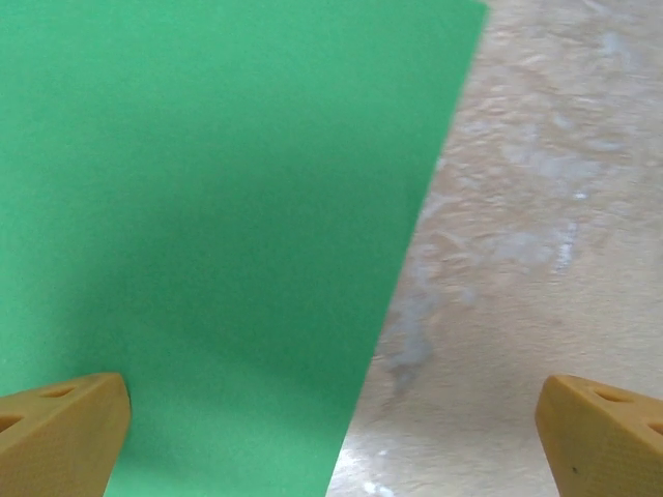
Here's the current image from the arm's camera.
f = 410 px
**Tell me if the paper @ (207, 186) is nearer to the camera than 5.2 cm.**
No

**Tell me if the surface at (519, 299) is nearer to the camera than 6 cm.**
No

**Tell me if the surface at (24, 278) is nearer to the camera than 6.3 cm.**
No

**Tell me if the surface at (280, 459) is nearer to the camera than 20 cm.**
Yes

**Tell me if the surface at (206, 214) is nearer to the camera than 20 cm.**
Yes

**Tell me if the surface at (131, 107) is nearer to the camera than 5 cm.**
No

